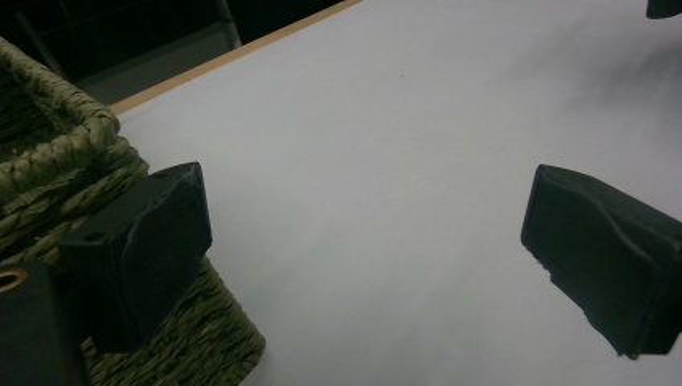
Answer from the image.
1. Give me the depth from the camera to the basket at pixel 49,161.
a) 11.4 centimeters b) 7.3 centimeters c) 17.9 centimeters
b) 7.3 centimeters
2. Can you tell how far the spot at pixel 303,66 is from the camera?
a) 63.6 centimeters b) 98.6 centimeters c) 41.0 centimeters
c) 41.0 centimeters
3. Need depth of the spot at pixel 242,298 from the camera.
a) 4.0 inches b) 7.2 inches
b) 7.2 inches
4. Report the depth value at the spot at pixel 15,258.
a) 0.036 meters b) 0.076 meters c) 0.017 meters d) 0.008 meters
b) 0.076 meters
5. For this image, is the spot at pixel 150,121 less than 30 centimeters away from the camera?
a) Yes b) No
b) No
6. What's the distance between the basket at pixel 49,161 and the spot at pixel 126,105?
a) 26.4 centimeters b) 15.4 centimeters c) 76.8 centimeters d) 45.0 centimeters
d) 45.0 centimeters
